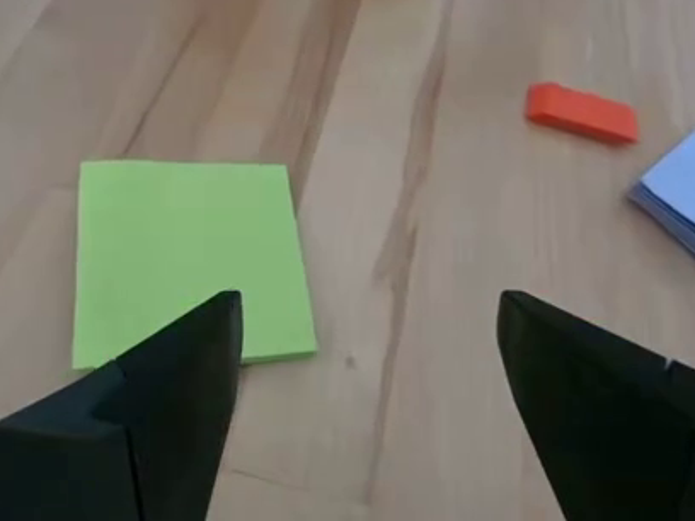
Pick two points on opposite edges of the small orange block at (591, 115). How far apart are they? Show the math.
Real size: about 5.0 cm
Edges: (528, 98), (638, 129)
Size in the image = sqrt((638 - 528)^2 + (129 - 98)^2) = 114 px
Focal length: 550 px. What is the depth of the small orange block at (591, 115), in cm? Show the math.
Depth = focal length * real size / size in the image = 550 * 5.0 / 114 = 24.1 cm
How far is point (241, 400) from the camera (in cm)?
17.9
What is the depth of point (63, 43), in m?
0.246
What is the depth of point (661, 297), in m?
0.213
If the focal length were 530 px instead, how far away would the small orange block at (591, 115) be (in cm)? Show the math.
Depth = focal length * real size / size in the image = 530 * 5.0 / 114 = 23.2 cm
